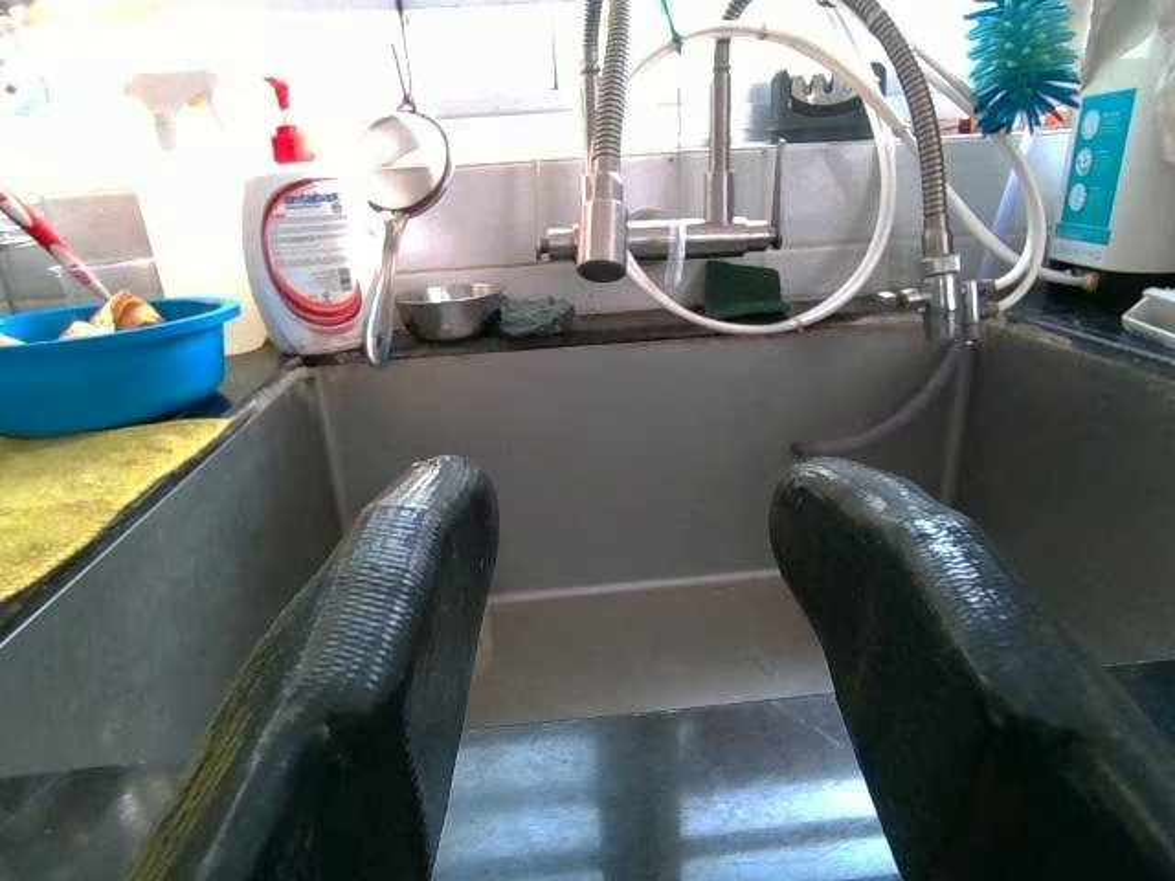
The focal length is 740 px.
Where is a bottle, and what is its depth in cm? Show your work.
Location: (303, 239)
Endpoints: (299, 133), (306, 354)
Size in pixels = sqrt((306 - 299)^2 + (354 - 133)^2) = 221 px
Physical size ≈ 15.6 cm
Distance from the camera = focal length * physical size / size in pixels = 740 * 15.6 / 221 = 52.2 cm
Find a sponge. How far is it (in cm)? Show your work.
Location: (740, 292)
Endpoints: (705, 289), (781, 289)
Size in pixels = 781 - 705 = 76 px
Physical size ≈ 6.2 cm
Distance from the camera = focal length * physical size / size in pixels = 740 * 6.2 / 76 = 60.4 cm
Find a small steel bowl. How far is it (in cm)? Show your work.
Location: (443, 312)
Endpoints: (401, 316), (498, 308)
Size in pixels = sqrt((498 - 401)^2 + (316 - 308)^2) = 97 px
Physical size ≈ 7.4 cm
Distance from the camera = focal length * physical size / size in pixels = 740 * 7.4 / 97 = 56.5 cm
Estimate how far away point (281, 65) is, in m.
0.52
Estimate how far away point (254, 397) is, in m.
0.46
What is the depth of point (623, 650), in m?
0.57
